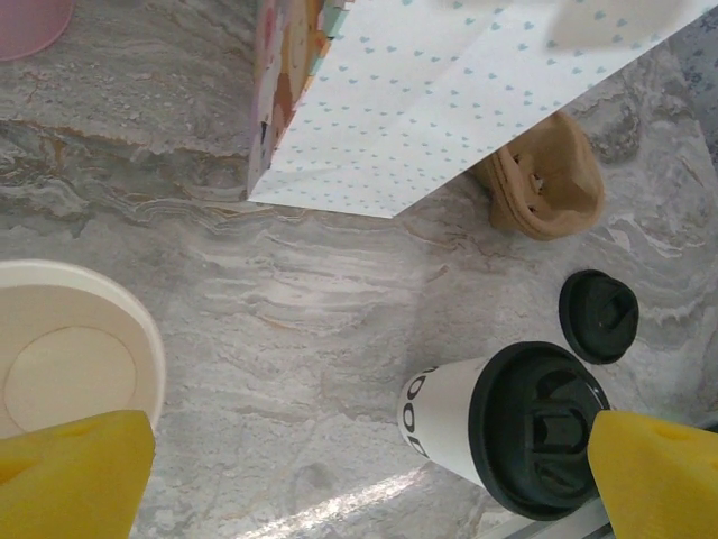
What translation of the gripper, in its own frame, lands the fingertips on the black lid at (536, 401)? right 3.2 inches, down 3.1 inches, forward 3.8 inches
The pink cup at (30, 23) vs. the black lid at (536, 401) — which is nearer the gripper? the black lid
